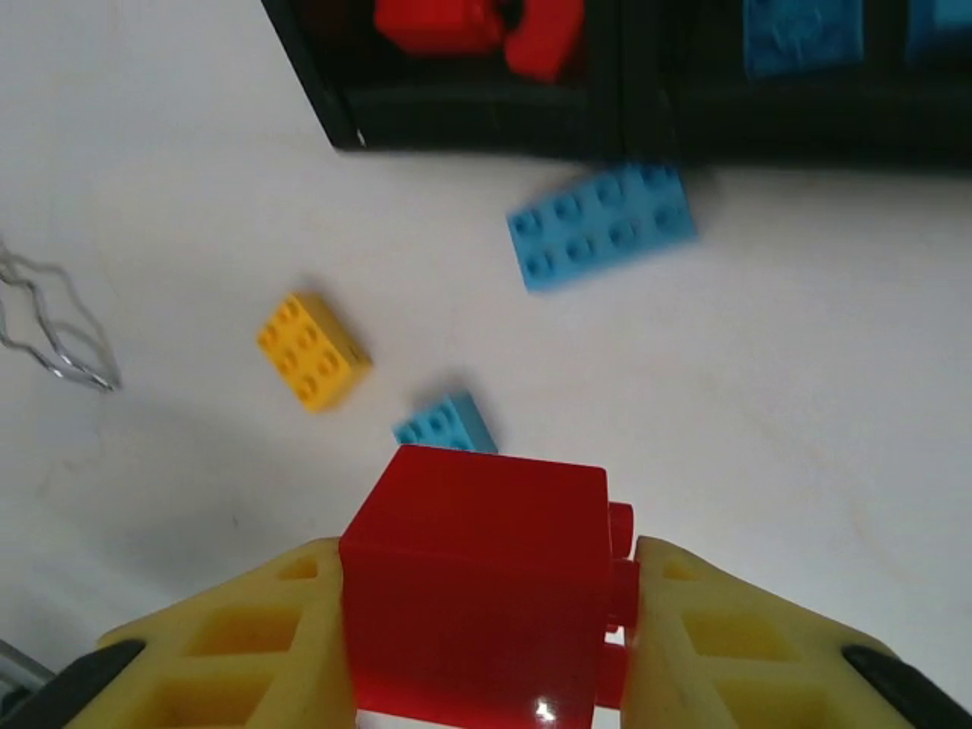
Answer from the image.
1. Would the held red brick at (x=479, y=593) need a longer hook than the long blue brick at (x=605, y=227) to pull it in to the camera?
no
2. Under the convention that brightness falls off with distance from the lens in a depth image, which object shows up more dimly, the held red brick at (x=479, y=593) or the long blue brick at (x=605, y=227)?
the long blue brick
